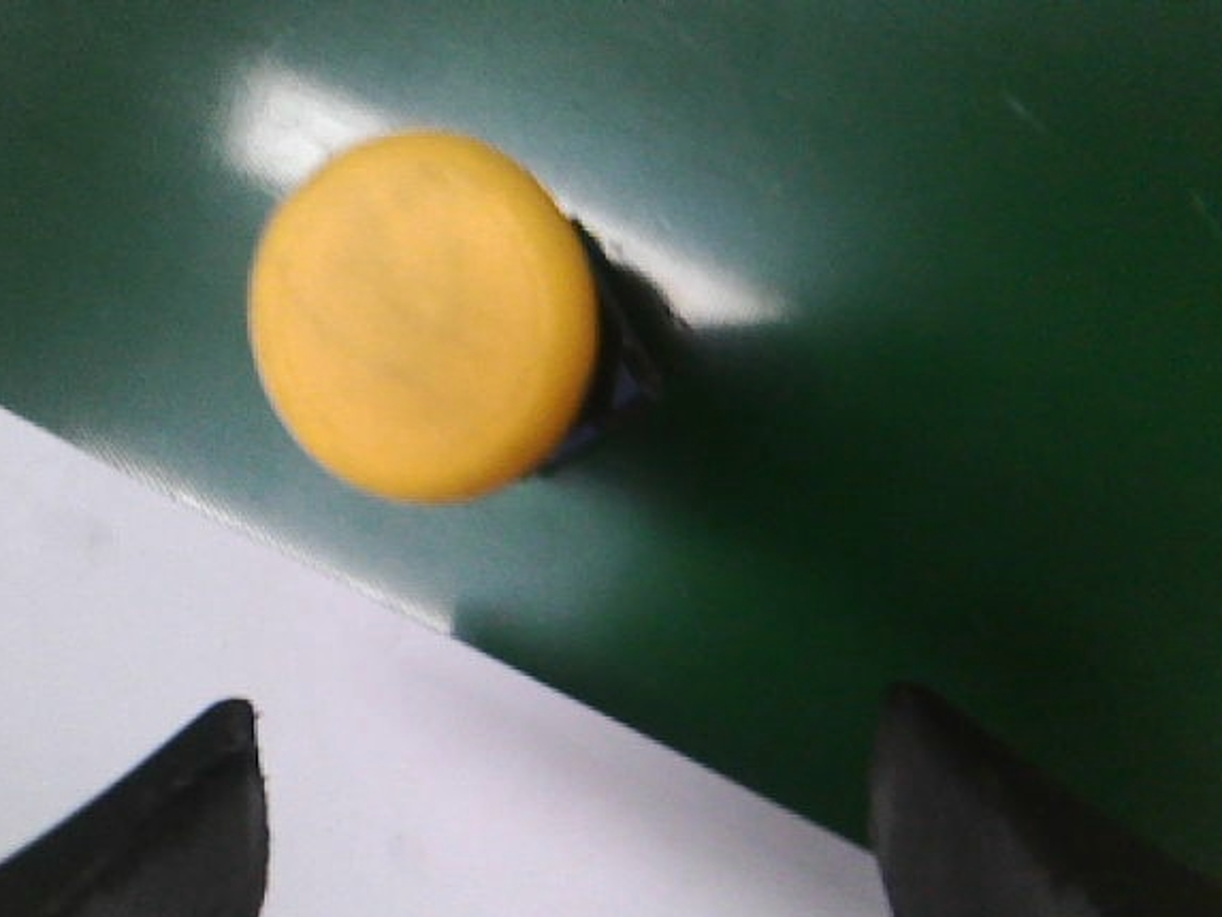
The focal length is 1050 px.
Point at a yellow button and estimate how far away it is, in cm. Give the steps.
Location: (423, 288)
Edges: (423, 133), (423, 500)
Span in pixels = 500 - 133 = 367 px
Real span ≈ 3.6 cm
Depth = focal length * real span / span in pixels = 1050 * 3.6 / 367 = 10.3 cm
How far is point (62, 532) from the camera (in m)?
0.278
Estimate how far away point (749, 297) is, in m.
0.177
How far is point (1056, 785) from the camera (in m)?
0.089
